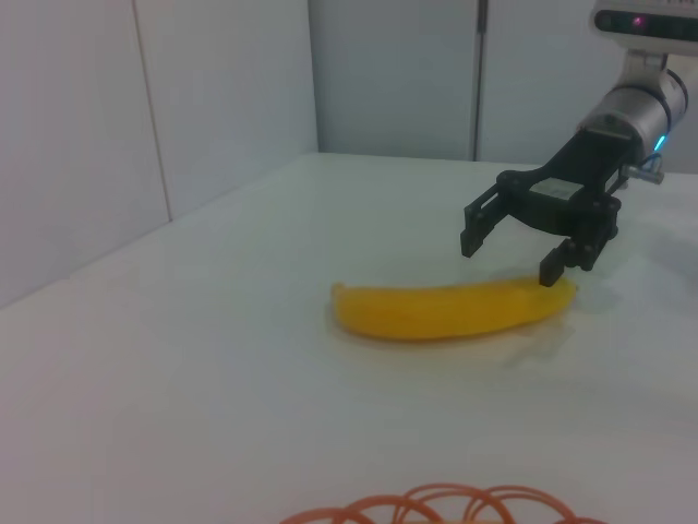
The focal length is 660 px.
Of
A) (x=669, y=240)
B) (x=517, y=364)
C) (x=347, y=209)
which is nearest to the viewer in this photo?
(x=517, y=364)

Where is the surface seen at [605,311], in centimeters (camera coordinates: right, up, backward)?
(21.7, -3.8, -54.9)

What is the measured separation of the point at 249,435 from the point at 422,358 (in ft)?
0.474

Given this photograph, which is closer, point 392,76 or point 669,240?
point 669,240

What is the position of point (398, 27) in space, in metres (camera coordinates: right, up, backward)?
(0.087, 0.365, -1.026)

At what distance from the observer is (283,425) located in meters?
0.430

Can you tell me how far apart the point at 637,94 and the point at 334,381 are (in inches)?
13.13

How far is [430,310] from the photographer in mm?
495

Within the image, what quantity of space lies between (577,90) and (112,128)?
64.0 centimetres

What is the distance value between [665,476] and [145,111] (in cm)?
62.0

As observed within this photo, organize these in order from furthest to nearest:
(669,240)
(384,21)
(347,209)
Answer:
(384,21), (347,209), (669,240)

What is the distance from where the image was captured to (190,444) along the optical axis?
417 mm

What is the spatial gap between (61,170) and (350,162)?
0.490 meters

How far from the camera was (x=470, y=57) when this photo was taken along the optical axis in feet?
3.279

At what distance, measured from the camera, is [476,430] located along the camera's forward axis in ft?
1.361

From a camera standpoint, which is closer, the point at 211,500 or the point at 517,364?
the point at 211,500

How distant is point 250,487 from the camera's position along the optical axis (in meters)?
0.380

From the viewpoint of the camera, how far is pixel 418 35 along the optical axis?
40.08 inches

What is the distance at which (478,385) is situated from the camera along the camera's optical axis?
46.0cm

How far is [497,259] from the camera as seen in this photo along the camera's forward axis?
65.9cm

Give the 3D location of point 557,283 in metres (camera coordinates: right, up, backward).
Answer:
(0.175, -0.015, -0.541)

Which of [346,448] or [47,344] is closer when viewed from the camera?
[346,448]

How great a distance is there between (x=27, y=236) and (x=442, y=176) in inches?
21.45
